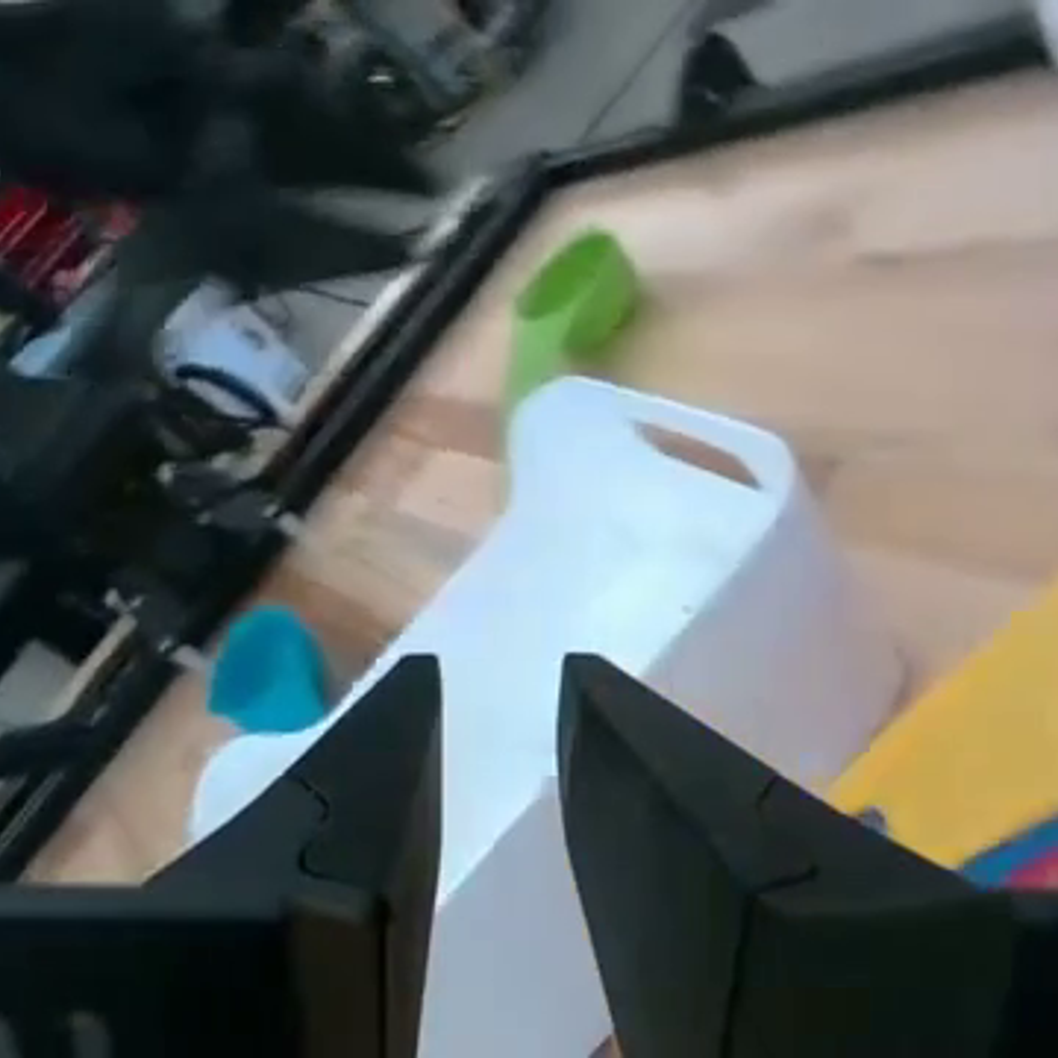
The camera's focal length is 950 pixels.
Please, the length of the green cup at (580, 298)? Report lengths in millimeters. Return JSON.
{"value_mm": 96}
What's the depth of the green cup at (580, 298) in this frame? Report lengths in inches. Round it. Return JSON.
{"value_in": 19}
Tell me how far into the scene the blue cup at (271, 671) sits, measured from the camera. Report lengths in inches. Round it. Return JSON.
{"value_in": 19}
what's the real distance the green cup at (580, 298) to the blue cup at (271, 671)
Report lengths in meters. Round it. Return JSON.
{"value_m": 0.25}
